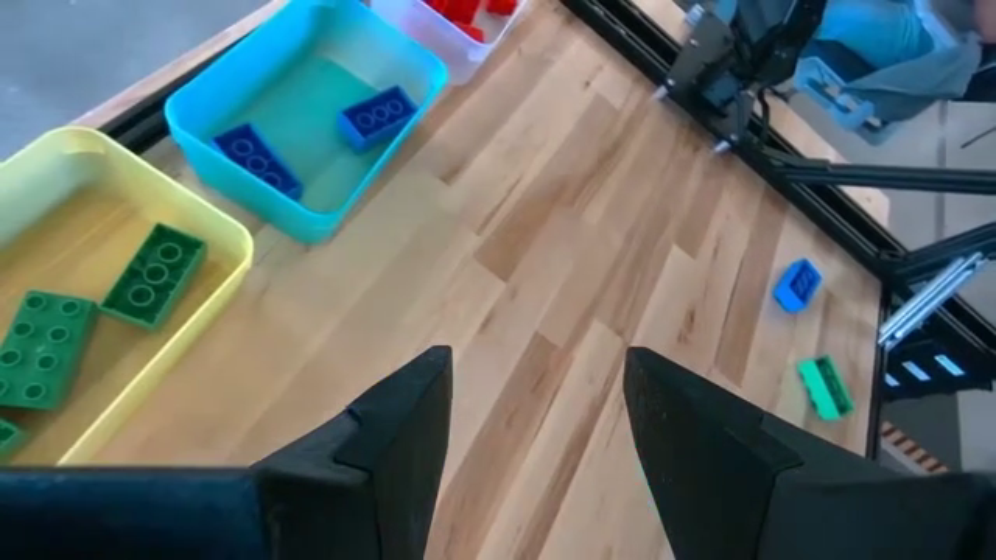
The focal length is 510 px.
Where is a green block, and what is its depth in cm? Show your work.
Pixel: (150, 287)
Edges: (127, 321), (185, 234)
Span in the image = sqrt((185 - 127)^2 + (321 - 234)^2) = 105 px
Actual span ≈ 6.4 cm
Depth = focal length * actual span / span in the image = 510 * 6.4 / 105 = 31.1 cm
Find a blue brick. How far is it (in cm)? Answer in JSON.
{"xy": [375, 119], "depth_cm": 42.0}
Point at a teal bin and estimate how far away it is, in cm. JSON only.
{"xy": [322, 56], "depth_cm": 44.4}
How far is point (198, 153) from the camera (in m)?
0.32
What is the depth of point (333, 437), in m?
0.07
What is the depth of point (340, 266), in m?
0.39
